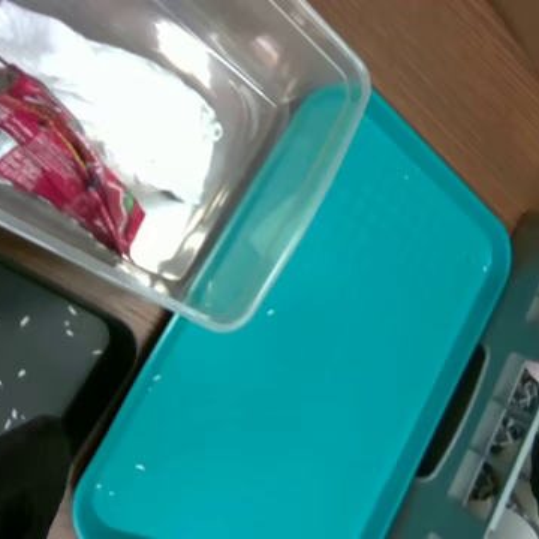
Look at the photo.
Estimate the left/right move needed to align the gripper with the crinkled red printed snack wrapper. Report lengths in centimetres. Positive means right.
Answer: -14.7
How far ahead of your fingertips is the crinkled red printed snack wrapper, counting only the way the gripper faces? Report lengths in centimetres.
Answer: 18.7
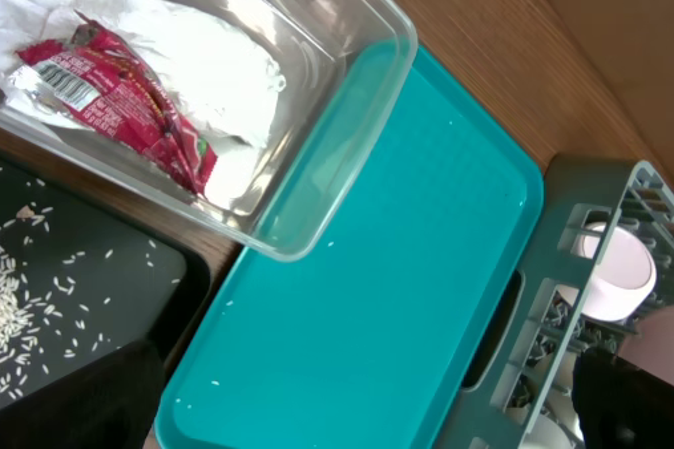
Estimate the left/right move needed to align the gripper with the crinkled red printed snack wrapper. Report lengths in centimetres. Count right as positive.
Answer: -15.4
How far ahead of your fingertips is the crinkled red printed snack wrapper, counting only the way the gripper faces? Report lengths in centimetres.
Answer: 18.4
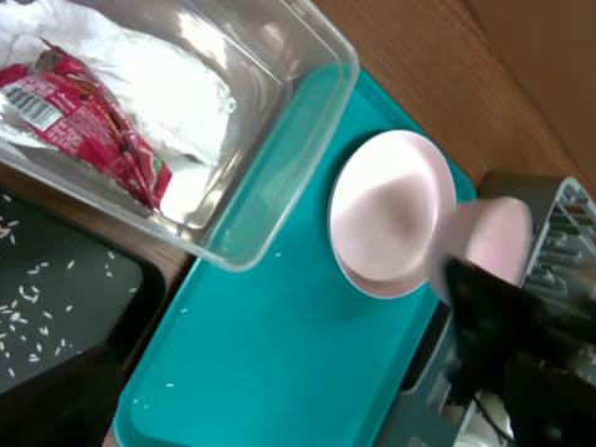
Estimate the left/right move needed to align the gripper with the crinkled red printed snack wrapper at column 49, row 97. Report lengths in centimetres. Positive means right.
Answer: -16.0
How far ahead of your fingertips is the crinkled red printed snack wrapper, counting only the way the gripper faces? Report lengths in centimetres.
Answer: 17.9
